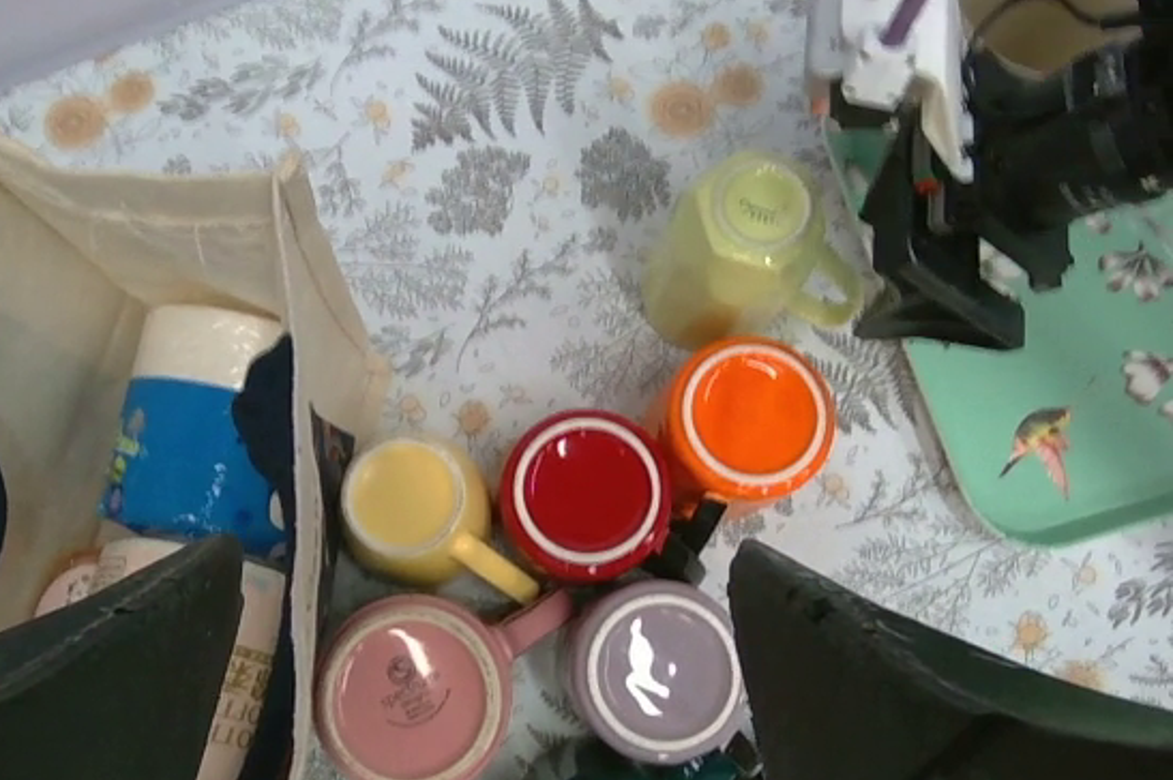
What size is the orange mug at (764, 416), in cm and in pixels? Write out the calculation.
Physical size ≈ 8.5 cm
Opposite edges: (662, 447), (831, 396)
Apparent size = √((831 − 662)² + (447 − 396)²) = 177 px
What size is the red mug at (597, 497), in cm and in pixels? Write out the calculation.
Physical size ≈ 8.0 cm
Opposite edges: (500, 497), (670, 497)
Apparent size = 670 − 500 = 170 px
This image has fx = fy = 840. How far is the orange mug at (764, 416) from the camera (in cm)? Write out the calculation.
Depth = focal length × physical size ÷ apparent size = 840 × 8.5 ÷ 177 = 40.3 cm
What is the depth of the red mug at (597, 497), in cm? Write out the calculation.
Depth = focal length × physical size ÷ apparent size = 840 × 8.0 ÷ 170 = 39.5 cm
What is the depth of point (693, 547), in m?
0.419
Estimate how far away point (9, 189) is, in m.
0.307
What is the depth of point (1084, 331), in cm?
49.1
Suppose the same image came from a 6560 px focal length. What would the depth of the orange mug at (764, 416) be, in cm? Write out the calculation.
Depth = focal length × physical size ÷ apparent size = 6560 × 8.5 ÷ 177 = 315.0 cm
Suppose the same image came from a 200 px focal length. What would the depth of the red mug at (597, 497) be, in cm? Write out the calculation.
Depth = focal length × physical size ÷ apparent size = 200 × 8.0 ÷ 170 = 9.4 cm
